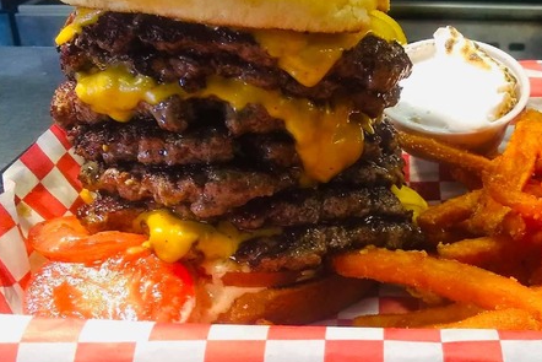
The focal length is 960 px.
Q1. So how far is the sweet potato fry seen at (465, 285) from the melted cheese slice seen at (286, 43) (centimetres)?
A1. 9.1 centimeters

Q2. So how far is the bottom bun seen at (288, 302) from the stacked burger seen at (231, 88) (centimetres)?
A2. 7.5 centimeters

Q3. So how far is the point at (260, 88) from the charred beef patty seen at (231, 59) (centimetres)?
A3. 1.3 centimeters

